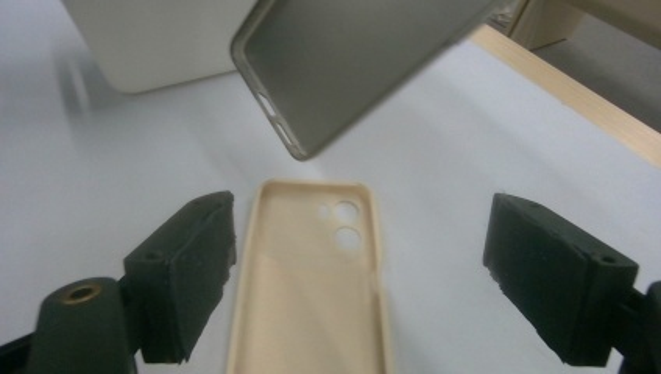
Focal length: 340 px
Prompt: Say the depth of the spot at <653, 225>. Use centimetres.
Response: About 25.5 centimetres

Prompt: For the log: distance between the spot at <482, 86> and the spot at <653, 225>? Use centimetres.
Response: About 18.3 centimetres

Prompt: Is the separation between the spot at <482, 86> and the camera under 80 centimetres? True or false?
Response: True

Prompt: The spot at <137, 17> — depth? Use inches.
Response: About 9.6 inches

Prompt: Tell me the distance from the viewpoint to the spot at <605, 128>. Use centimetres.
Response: About 35.6 centimetres

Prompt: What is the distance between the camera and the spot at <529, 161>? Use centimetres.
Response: About 28.5 centimetres

